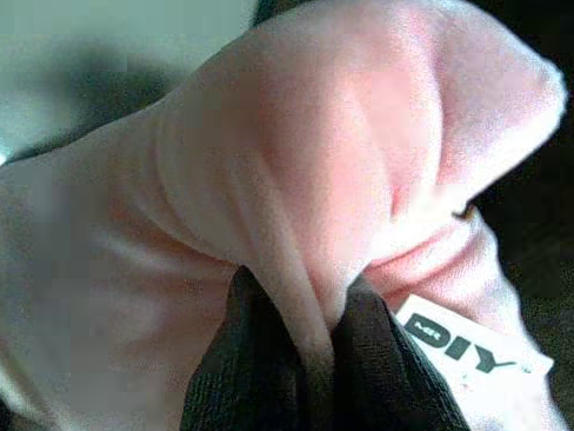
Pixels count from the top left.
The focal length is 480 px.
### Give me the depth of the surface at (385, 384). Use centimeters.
6.2 cm.

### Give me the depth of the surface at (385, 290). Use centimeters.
10.3 cm.

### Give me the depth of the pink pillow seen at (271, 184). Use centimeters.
7.0 cm.

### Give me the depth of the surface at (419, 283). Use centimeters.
10.7 cm.

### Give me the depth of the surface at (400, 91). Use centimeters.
7.5 cm.

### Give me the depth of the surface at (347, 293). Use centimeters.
7.0 cm.

